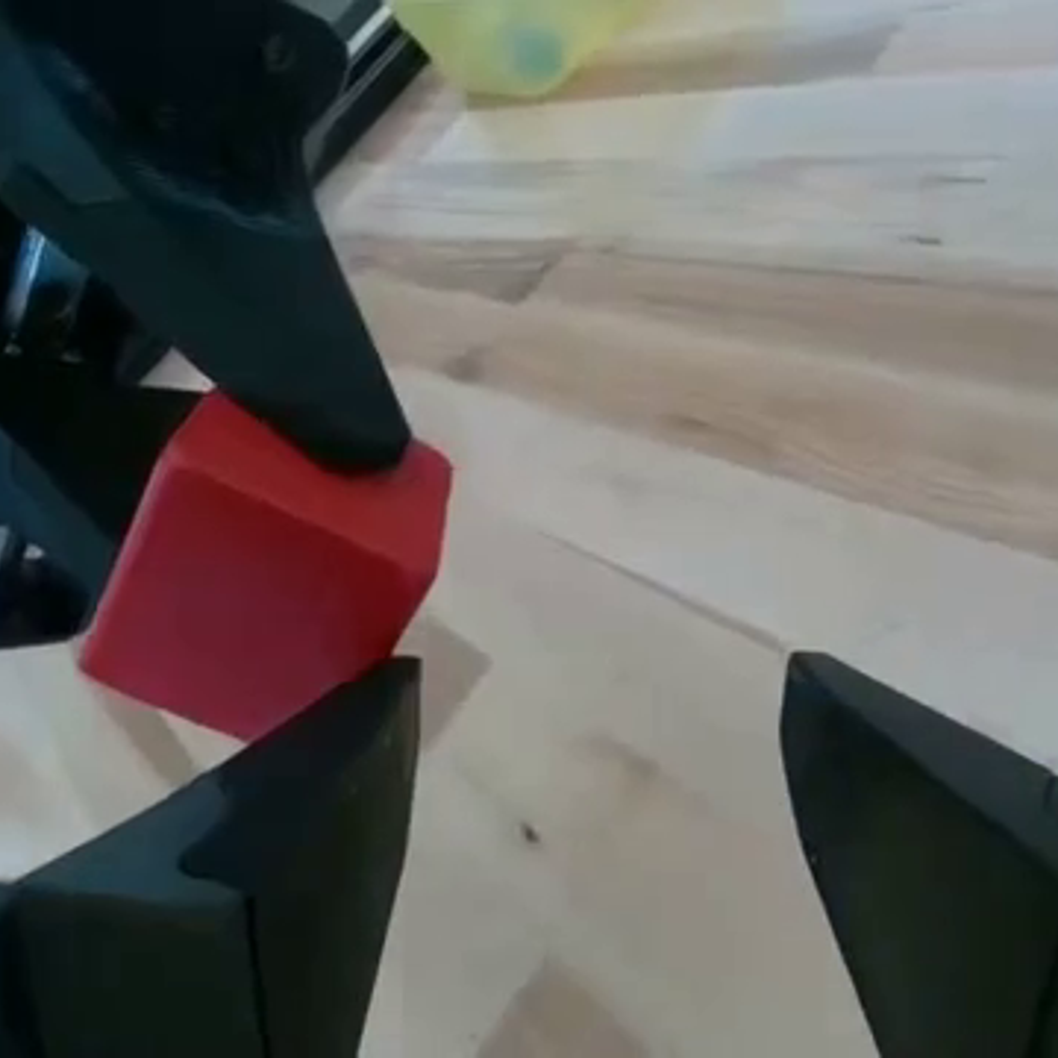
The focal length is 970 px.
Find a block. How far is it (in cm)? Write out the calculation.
Pixel: (265, 565)
Edge pixels: (135, 516), (409, 622)
Apparent size = √((409 - 135)² + (622 - 516)²) = 294 px
True size ≈ 3.0 cm
Depth = focal length × true size / apparent size = 970 × 3.0 / 294 = 9.9 cm
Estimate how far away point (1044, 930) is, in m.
0.06
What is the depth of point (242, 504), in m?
0.10
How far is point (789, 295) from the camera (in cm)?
34.5
